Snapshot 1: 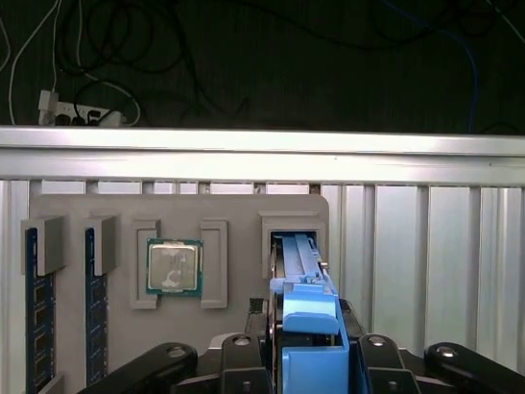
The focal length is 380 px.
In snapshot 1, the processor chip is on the left.
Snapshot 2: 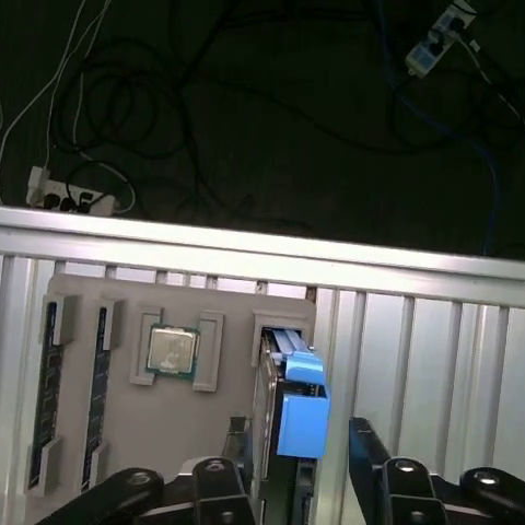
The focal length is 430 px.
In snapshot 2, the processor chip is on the left.
